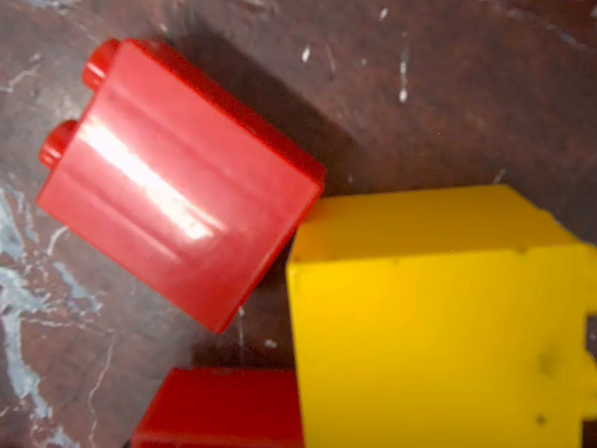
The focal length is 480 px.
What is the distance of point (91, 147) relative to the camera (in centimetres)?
7.9

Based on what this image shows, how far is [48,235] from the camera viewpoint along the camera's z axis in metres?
0.102

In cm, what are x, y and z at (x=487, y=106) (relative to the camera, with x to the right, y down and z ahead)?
(3.5, -2.0, 8.6)

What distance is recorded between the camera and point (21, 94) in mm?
94

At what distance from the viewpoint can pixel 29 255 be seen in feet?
0.341

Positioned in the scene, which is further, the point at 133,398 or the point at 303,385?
the point at 133,398

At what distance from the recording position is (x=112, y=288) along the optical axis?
10.4cm

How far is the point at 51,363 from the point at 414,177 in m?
0.087

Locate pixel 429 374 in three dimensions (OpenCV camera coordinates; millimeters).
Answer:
(18, 19, 67)

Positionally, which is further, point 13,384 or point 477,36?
point 13,384

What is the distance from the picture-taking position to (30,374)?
0.368 feet

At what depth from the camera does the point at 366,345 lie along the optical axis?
0.067m

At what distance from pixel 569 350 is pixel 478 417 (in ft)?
0.049

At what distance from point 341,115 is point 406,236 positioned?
3.0 centimetres

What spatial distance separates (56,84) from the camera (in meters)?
0.093

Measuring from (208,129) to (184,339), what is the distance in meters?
0.048

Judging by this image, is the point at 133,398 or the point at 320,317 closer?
the point at 320,317

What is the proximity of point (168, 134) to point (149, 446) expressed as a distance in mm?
51

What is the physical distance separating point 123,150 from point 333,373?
4.6 centimetres

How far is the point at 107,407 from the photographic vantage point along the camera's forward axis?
113 mm

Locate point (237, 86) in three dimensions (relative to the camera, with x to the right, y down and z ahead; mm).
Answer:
(-11, -24, 90)
